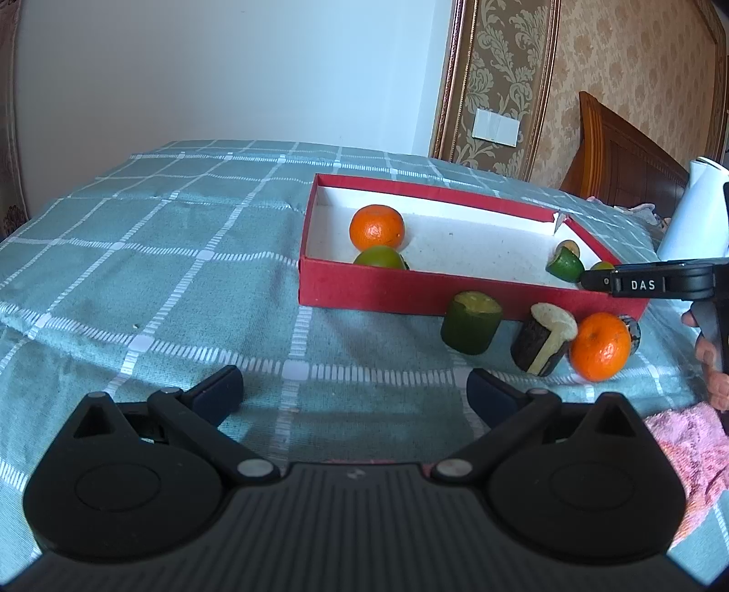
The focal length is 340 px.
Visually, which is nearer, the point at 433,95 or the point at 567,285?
the point at 567,285

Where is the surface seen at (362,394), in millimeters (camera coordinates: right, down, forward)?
(3, 51, 160)

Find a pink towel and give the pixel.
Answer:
(692, 451)

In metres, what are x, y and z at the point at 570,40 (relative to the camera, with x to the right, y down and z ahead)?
(0.773, -0.890, 0.784)

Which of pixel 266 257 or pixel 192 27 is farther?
pixel 192 27

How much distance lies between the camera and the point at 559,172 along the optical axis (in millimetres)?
1088

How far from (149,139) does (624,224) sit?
3.958 ft

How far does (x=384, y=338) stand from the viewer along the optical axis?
0.197 metres

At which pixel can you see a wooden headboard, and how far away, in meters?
(628,155), 1.031 meters

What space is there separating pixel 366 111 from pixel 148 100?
0.595 m

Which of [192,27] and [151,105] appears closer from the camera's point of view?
[192,27]

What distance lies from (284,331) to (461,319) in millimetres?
100

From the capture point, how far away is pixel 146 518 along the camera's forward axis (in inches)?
1.54

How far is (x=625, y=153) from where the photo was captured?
1.017m

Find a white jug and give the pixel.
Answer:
[692, 214]

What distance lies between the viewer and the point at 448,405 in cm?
15.8

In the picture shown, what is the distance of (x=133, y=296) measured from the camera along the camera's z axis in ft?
0.634

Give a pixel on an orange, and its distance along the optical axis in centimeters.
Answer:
(599, 346), 16.6 centimeters

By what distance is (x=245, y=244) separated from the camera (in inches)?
10.61

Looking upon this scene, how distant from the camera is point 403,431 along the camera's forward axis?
5.65 inches

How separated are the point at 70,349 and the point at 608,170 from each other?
152.0 cm
